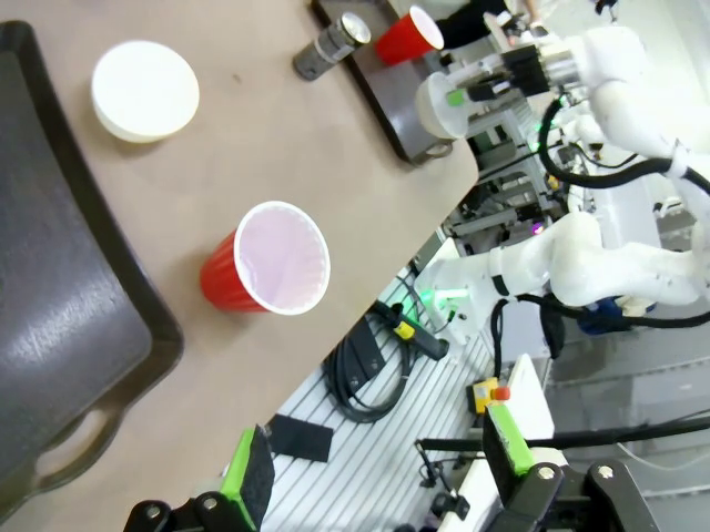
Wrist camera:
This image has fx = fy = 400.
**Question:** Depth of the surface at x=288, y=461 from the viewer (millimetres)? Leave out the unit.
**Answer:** 564

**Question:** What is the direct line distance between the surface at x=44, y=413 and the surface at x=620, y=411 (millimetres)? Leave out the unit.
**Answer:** 3916

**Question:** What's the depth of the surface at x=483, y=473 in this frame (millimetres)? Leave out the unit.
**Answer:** 847

